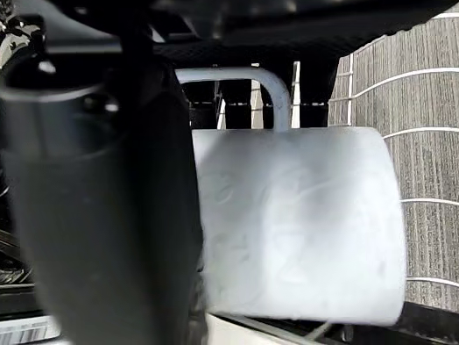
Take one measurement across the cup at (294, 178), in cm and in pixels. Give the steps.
Actual size ~ 7.7 cm
Endpoints: (281, 81), (313, 319)
Size in pixels = sqrt((313 - 281)**2 + (319 - 81)**2) = 240 px
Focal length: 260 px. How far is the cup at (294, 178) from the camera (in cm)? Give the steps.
Distance = focal length * actual size / size in pixels = 260 * 7.7 / 240 = 8.3 cm
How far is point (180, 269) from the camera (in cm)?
6.2
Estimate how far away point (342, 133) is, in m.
0.094
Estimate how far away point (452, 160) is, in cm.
52.9
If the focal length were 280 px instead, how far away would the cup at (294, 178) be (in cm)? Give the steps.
Distance = focal length * actual size / size in pixels = 280 * 7.7 / 240 = 9.0 cm
